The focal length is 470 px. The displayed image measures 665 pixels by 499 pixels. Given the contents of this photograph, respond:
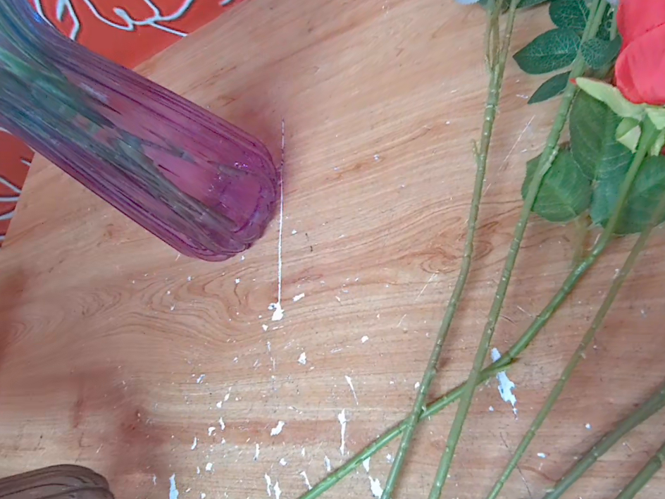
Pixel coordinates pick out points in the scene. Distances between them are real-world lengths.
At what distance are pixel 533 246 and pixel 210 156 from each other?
0.229 metres

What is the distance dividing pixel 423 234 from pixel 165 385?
0.246 m

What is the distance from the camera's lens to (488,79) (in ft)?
1.007

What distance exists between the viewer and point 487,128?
28.8 centimetres

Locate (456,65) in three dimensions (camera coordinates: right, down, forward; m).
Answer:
(0.090, -0.123, 0.330)

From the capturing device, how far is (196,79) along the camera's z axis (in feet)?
1.846

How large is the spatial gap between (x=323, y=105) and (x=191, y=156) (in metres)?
0.123

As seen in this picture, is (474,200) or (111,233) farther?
(111,233)

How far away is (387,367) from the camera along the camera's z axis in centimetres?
28.1

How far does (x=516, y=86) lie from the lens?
29.3 cm

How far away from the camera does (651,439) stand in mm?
187

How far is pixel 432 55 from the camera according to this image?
13.71 inches

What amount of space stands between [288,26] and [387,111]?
19.0 cm

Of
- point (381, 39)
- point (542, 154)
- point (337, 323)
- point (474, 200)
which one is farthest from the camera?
point (381, 39)

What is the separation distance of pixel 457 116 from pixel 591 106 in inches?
3.99

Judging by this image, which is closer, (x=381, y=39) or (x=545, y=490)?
(x=545, y=490)

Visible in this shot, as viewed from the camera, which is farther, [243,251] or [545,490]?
[243,251]

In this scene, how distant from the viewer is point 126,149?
316mm

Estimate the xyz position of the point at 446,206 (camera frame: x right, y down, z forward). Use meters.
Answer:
(0.074, -0.026, 0.294)

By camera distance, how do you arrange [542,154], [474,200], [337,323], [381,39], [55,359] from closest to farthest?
[542,154] < [474,200] < [337,323] < [381,39] < [55,359]

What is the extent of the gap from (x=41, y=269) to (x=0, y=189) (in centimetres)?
26.3

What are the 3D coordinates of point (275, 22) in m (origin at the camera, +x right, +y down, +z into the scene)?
(-0.055, -0.220, 0.503)

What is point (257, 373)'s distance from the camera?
34.5 cm
